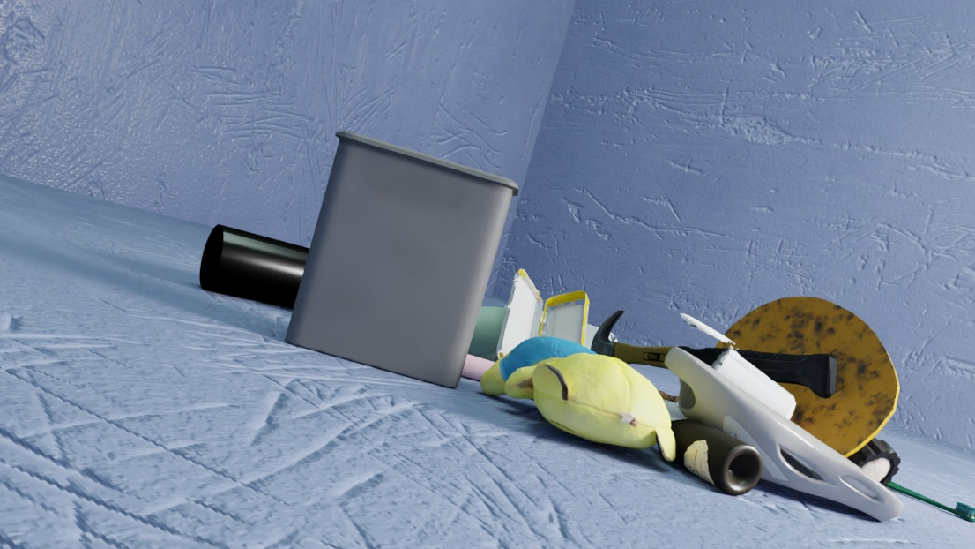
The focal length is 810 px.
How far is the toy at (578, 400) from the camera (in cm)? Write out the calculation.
Edge pixels: (483, 374), (676, 445)
Real span across the view ~ 19.9 cm
Apparent span = sqrt((676 - 483)**2 + (445 - 374)**2) = 206 px
Distance = focal length * real span / apparent span = 810 * 19.9 / 206 = 78.2 cm
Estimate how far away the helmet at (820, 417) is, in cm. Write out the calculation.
Edge pixels: (754, 308), (891, 481)
Real span across the view ~ 26.5 cm
Apparent span = sqrt((891 - 754)**2 + (481 - 308)**2) = 221 px
Distance = focal length * real span / apparent span = 810 * 26.5 / 221 = 97.1 cm
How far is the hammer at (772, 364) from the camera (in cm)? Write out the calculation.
Edge pixels: (597, 330), (836, 380)
Real span across the view ~ 29.8 cm
Apparent span = sqrt((836 - 597)**2 + (380 - 330)**2) = 244 px
Distance = focal length * real span / apparent span = 810 * 29.8 / 244 = 98.9 cm
